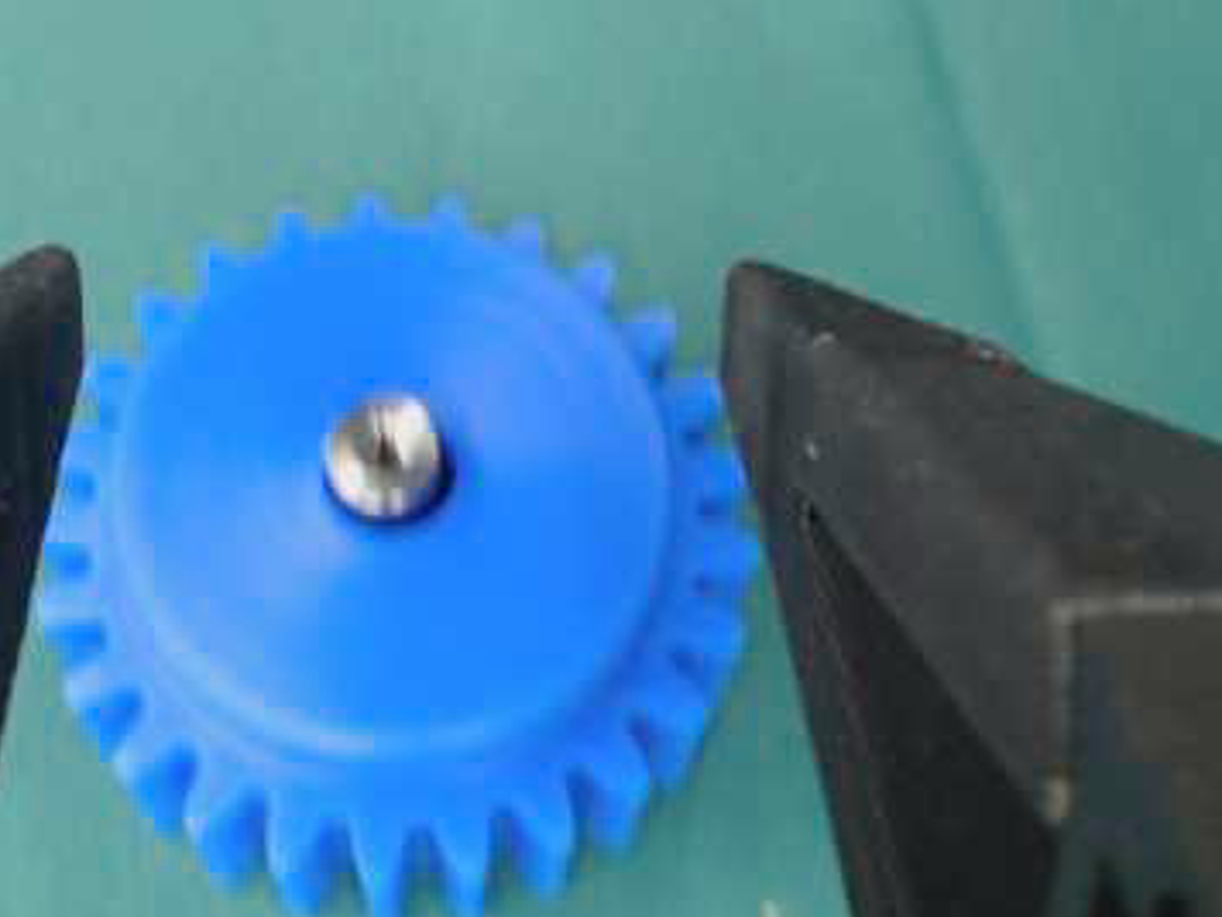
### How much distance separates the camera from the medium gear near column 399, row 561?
0.226 metres

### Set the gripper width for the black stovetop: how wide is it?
no black stovetop in view

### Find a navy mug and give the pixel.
no navy mug in view

